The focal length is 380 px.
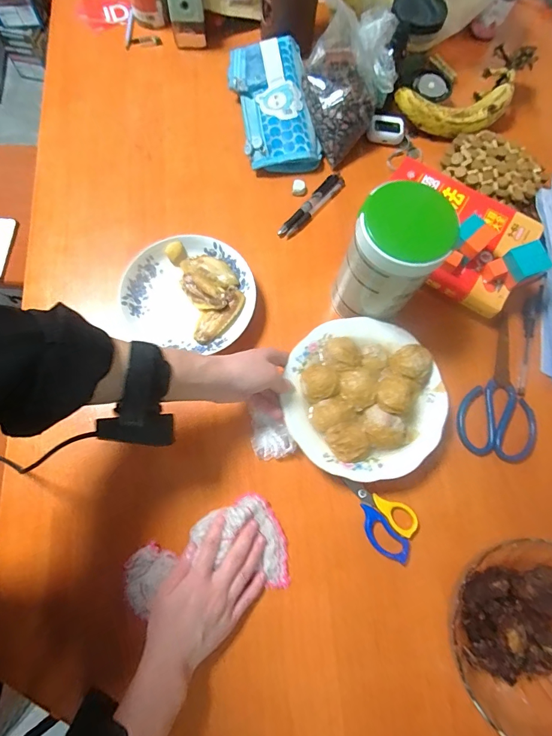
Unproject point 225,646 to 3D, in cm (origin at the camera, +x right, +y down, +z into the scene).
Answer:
(-5.5, 30.2, 41.4)

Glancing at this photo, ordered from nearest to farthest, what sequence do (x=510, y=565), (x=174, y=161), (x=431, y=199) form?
1. (x=431, y=199)
2. (x=510, y=565)
3. (x=174, y=161)

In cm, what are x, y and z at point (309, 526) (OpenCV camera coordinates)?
(4.0, 19.0, 45.8)

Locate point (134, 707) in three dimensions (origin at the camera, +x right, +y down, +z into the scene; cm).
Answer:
(-12.1, 29.1, 32.7)

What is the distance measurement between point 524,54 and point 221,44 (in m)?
0.488

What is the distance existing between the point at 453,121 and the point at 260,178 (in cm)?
31.5

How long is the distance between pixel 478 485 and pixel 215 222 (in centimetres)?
50.6

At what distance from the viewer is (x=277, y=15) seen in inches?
23.64

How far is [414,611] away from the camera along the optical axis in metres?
0.434

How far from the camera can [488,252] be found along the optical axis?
0.515m

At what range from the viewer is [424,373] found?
45.7cm

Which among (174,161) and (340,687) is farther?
(174,161)

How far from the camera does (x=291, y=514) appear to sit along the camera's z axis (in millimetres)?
461

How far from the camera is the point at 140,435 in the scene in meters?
0.369

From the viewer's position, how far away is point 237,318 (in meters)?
0.502

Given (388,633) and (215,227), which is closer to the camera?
(388,633)

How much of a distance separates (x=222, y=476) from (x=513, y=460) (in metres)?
0.366

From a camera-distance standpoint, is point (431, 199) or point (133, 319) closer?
point (431, 199)

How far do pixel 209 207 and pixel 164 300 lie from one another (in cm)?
15.9

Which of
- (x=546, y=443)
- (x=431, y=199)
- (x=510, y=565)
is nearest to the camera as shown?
(x=431, y=199)

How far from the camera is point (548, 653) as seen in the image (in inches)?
15.93

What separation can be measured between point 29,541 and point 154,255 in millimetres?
378

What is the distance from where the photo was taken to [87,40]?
66.5 cm
